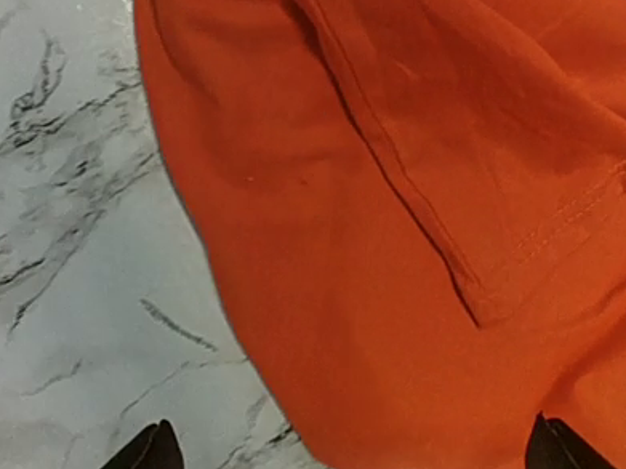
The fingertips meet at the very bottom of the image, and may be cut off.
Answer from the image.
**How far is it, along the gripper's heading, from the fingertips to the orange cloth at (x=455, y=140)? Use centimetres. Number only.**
10.6

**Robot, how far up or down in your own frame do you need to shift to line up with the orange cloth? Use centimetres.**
up by 2.2

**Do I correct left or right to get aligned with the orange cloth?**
right

